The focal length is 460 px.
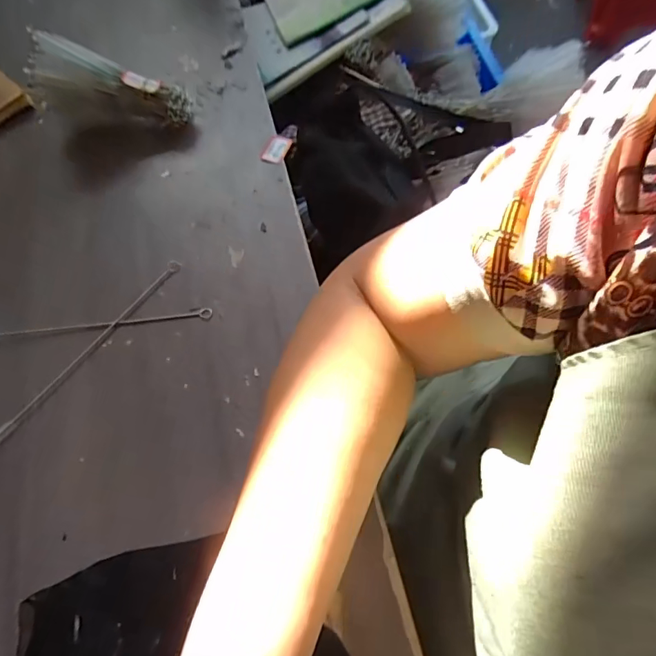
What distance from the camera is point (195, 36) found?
578 millimetres

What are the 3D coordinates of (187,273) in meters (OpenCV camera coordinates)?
(-0.127, -0.048, 0.431)

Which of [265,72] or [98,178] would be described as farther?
[265,72]

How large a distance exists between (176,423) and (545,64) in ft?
1.963

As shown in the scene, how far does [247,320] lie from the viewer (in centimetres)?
40.3

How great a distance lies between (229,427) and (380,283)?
0.184 metres

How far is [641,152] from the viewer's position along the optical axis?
151mm

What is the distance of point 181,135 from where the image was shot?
0.499 m

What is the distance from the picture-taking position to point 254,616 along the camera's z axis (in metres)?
0.181

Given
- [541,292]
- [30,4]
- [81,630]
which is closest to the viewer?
[541,292]

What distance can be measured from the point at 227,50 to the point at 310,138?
0.448 feet

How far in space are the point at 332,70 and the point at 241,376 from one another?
1.769 feet

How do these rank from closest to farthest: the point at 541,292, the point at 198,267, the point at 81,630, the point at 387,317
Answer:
the point at 541,292 → the point at 387,317 → the point at 81,630 → the point at 198,267

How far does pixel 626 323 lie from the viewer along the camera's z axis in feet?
0.563

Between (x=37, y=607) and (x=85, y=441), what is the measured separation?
112 millimetres

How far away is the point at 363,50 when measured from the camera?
69.2 cm

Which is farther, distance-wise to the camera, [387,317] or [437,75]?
[437,75]

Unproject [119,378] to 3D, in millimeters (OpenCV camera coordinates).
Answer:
(-168, 42, 386)

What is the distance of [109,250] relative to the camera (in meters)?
0.448

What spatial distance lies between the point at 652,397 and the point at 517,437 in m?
0.128

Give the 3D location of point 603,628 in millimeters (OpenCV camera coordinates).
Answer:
(90, 98, 143)

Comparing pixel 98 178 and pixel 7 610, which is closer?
pixel 7 610

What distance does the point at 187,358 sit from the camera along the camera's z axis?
1.287 ft
